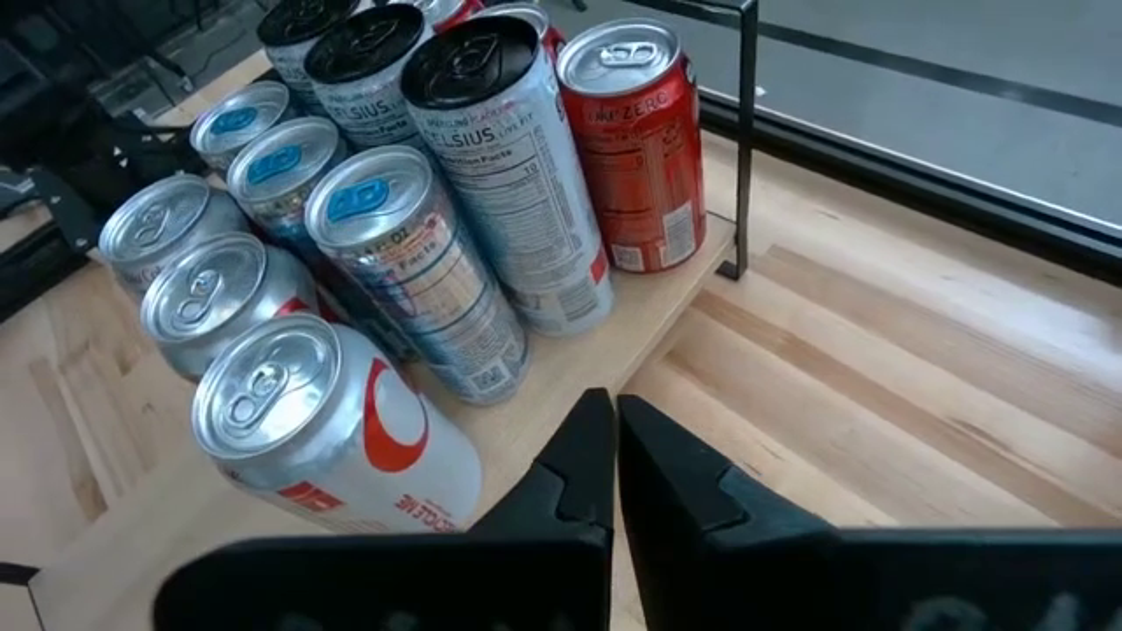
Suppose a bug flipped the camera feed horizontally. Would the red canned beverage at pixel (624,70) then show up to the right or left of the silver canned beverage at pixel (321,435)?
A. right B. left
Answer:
B
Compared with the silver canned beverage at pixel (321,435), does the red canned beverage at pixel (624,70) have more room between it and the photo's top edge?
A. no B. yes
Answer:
A
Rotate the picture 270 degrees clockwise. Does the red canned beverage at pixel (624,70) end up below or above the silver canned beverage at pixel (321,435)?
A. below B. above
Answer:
B
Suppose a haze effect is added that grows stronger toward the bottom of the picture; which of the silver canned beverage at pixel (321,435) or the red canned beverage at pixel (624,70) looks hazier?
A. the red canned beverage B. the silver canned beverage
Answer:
B
